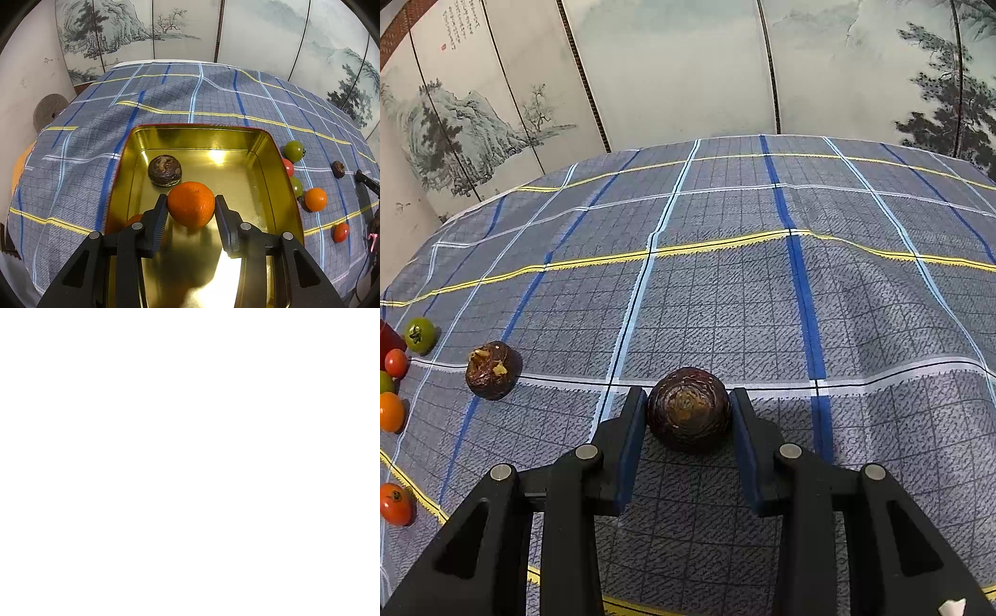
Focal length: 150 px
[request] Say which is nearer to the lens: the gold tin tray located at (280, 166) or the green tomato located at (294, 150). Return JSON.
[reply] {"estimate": "gold tin tray"}
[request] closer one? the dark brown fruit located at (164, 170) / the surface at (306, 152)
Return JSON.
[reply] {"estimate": "dark brown fruit located at (164, 170)"}
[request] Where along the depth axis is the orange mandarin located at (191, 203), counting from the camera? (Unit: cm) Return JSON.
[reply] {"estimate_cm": 10.0}
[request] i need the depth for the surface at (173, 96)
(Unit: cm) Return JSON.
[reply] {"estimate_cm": 26.0}
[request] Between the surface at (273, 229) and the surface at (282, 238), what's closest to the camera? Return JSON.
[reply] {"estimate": "surface at (282, 238)"}
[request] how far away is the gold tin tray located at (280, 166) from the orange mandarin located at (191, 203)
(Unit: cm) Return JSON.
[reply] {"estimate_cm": 11.3}
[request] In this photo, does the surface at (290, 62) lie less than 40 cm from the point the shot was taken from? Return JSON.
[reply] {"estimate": false}
